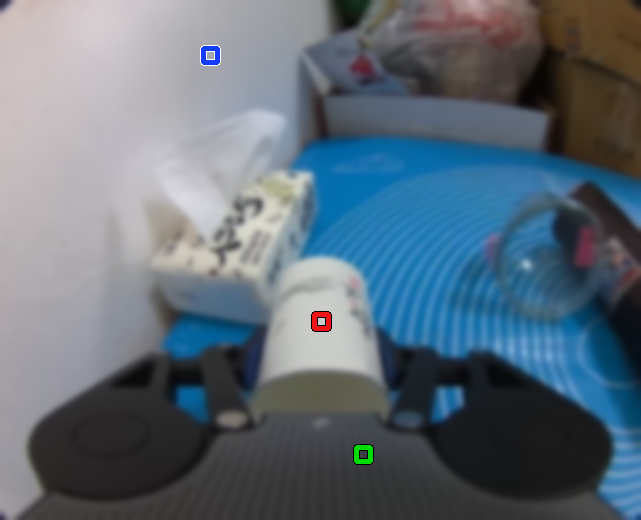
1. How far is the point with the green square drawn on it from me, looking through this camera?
around 4.9 cm
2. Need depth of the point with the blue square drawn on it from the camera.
around 21.6 cm
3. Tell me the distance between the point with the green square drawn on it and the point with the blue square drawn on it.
around 30.6 cm
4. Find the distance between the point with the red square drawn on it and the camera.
around 10.9 cm
